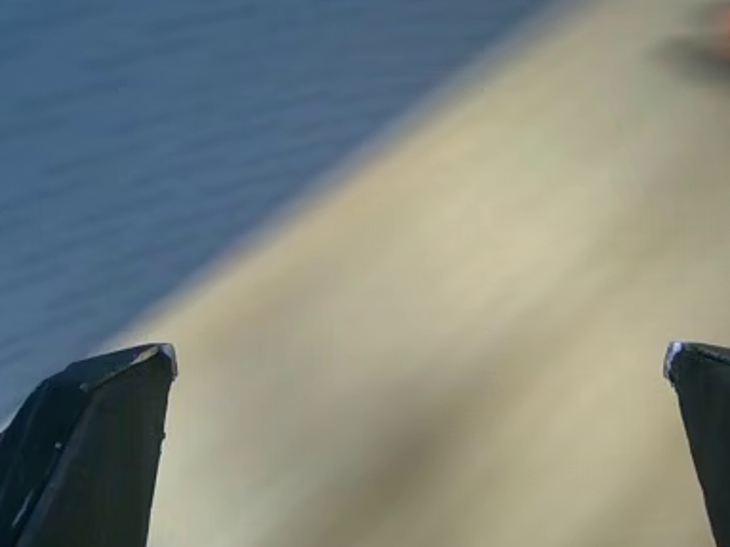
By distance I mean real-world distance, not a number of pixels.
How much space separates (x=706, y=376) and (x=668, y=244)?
212 millimetres

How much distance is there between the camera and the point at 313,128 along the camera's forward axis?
30.8 centimetres

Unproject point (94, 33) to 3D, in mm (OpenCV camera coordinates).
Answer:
(-77, -69, 217)

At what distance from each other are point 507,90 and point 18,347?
0.787ft

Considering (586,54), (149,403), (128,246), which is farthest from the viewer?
(586,54)

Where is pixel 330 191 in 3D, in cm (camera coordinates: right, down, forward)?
(-1.5, -3.5, 32.7)

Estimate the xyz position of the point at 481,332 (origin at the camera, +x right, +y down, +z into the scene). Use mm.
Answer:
(43, 22, 277)

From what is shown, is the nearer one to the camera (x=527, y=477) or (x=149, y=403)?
(x=149, y=403)

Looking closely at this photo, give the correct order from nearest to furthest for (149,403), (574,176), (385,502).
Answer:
(149,403), (385,502), (574,176)

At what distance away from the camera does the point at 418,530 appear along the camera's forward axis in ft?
0.761

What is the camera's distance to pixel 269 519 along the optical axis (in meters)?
0.239

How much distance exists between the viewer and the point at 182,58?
244 mm

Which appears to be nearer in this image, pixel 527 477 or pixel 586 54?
pixel 527 477

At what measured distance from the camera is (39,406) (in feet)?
0.248

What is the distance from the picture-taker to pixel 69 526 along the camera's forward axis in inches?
2.69

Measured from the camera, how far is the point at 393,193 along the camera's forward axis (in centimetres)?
32.3

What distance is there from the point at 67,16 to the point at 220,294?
0.401 ft

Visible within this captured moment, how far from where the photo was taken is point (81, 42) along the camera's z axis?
216mm

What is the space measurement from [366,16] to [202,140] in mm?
83

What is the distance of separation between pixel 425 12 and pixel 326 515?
208mm

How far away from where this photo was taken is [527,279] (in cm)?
29.0

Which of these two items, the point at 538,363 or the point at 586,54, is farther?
the point at 586,54

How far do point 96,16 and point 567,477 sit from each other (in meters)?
0.199
